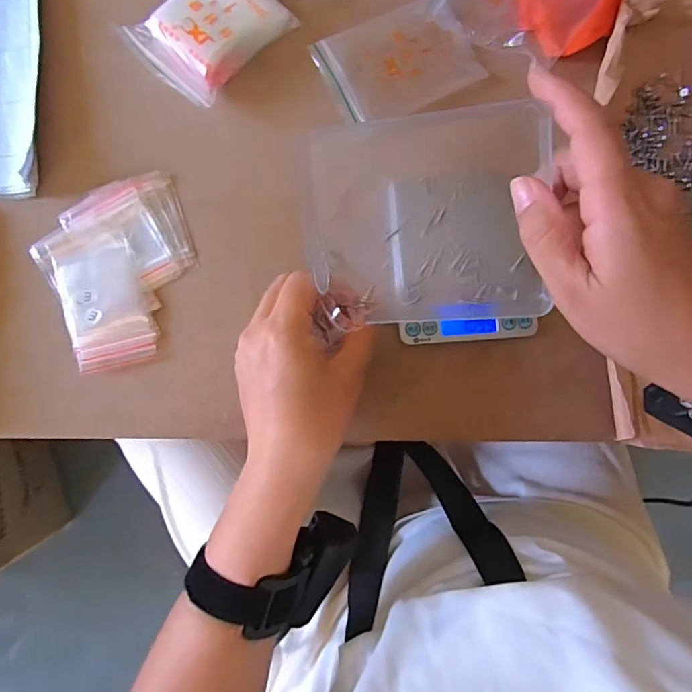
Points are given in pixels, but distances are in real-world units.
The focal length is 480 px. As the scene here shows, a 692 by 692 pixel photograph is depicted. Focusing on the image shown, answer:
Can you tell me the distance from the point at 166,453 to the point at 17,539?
0.69 meters

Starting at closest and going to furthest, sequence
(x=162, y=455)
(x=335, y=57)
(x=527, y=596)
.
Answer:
(x=527, y=596)
(x=335, y=57)
(x=162, y=455)

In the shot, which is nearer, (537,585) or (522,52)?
(537,585)

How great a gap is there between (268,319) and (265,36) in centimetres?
22.2

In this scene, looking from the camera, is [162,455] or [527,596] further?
[162,455]

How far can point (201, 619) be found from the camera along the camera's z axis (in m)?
0.29

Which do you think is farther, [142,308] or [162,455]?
[162,455]

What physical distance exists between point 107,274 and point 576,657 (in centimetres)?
35.9

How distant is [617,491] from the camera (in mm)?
486

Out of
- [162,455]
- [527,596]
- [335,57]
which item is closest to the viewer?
[527,596]

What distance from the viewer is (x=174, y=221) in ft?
1.17

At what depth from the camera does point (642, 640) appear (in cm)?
22.8

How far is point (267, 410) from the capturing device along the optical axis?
0.28m

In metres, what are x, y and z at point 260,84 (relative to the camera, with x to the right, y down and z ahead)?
(-0.064, -0.199, 0.357)

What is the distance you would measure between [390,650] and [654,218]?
259 mm

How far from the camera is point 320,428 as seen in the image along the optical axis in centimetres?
28.2

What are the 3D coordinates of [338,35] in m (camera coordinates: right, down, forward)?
(-0.005, -0.233, 0.345)

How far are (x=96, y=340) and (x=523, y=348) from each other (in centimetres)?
30.8

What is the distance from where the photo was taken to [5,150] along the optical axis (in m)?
0.35

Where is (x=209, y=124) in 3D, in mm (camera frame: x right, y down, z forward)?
(-101, -166, 356)

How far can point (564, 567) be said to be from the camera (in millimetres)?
354

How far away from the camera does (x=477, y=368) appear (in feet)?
1.19

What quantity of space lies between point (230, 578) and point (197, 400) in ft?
0.41
